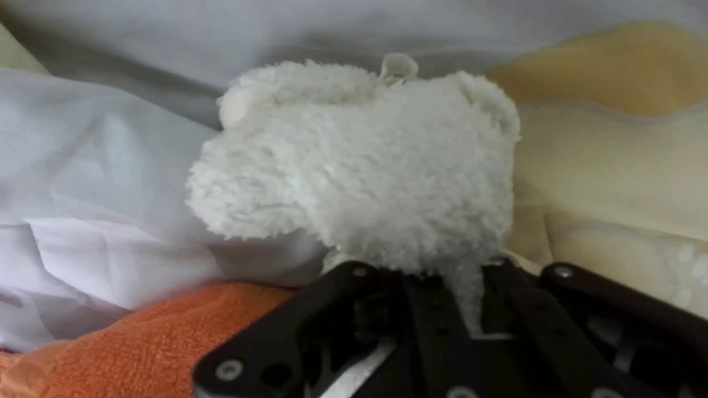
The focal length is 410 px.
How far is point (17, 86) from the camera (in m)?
0.13
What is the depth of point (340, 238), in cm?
12.3
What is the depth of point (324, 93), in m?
0.13
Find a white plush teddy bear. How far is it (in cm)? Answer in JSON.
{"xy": [357, 156], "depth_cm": 12.2}
